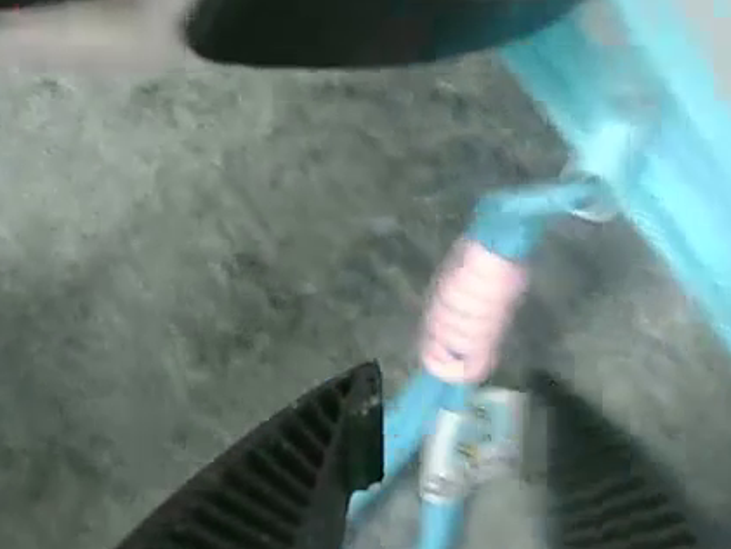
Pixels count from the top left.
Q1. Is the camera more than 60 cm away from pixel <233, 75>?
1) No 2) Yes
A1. 1

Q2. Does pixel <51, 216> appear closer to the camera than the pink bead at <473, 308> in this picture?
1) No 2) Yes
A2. 1

